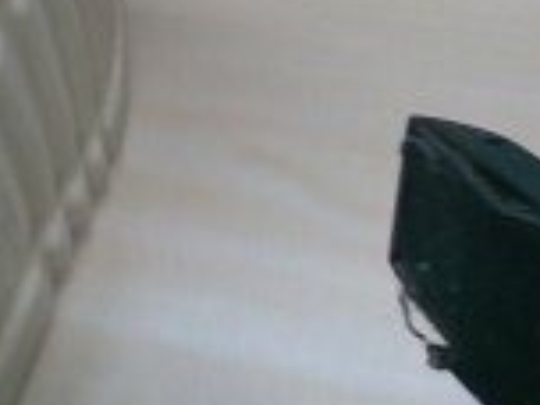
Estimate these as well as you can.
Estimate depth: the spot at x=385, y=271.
21.7 centimetres
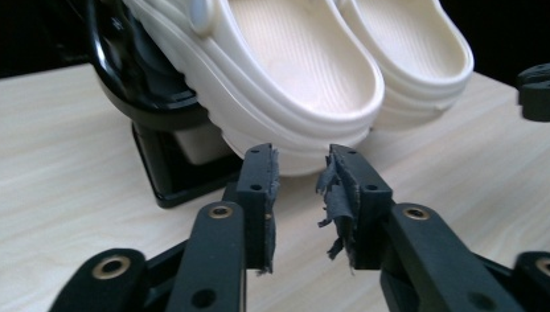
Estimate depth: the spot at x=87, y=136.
32.4 centimetres
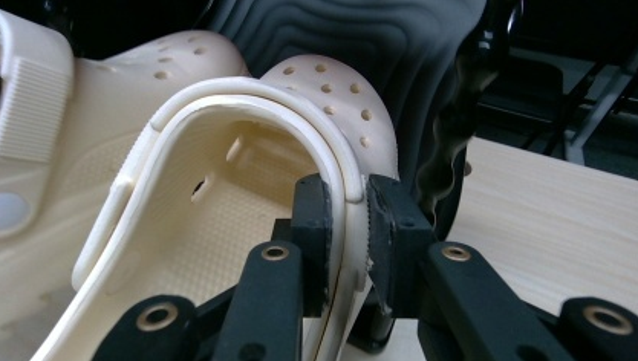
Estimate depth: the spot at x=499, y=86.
109.6 centimetres
